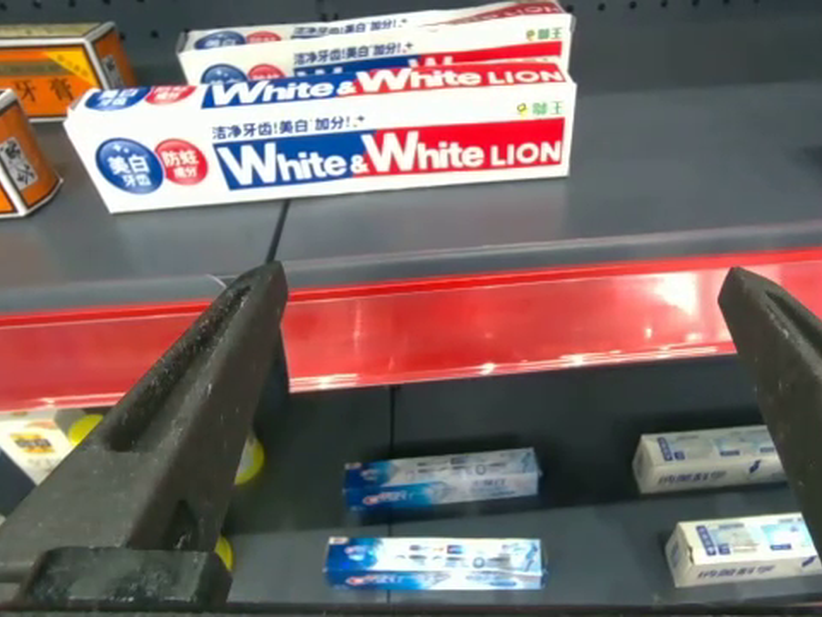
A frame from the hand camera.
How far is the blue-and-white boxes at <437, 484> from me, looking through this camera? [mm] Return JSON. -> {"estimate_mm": 586}
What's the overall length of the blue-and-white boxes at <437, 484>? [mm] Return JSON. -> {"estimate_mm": 205}
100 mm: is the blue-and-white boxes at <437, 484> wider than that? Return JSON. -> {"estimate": false}
